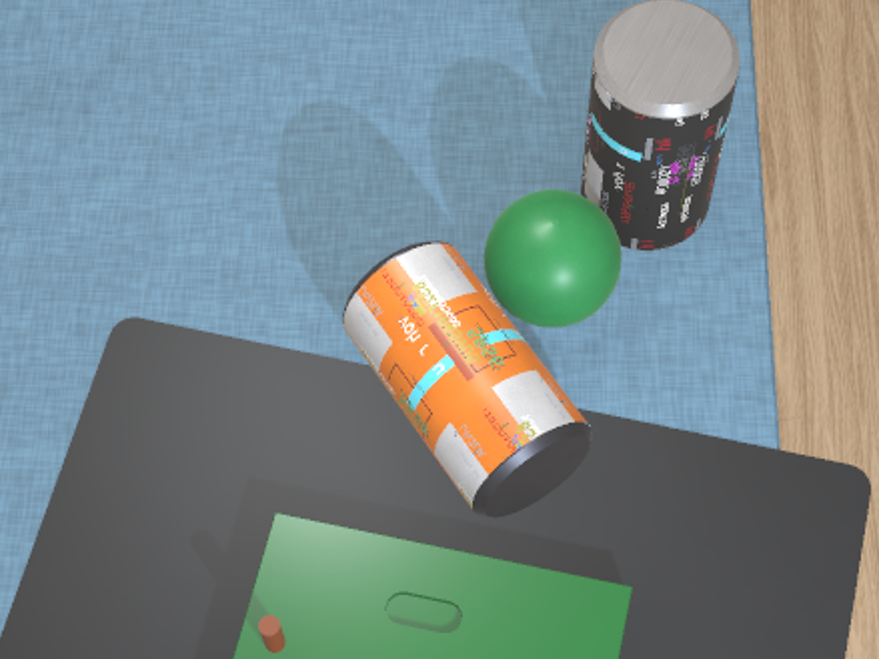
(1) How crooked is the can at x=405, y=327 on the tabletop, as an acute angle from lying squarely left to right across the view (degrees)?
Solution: 57
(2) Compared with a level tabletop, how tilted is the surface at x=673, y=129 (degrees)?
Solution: 90
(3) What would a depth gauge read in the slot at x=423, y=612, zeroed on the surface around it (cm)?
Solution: 0.4
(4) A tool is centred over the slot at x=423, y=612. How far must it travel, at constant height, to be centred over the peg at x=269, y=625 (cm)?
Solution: 6.8
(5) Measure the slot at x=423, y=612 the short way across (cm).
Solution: 1.6
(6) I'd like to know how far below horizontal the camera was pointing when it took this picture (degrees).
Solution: 61
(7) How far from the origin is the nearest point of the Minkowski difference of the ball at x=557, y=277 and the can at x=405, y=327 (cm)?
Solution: 0.5
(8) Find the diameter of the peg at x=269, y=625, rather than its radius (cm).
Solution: 1.0
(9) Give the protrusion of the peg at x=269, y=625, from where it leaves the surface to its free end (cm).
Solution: 2.4
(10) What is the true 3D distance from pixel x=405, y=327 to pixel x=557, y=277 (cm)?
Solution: 7.6
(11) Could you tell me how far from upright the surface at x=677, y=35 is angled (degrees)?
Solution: 90
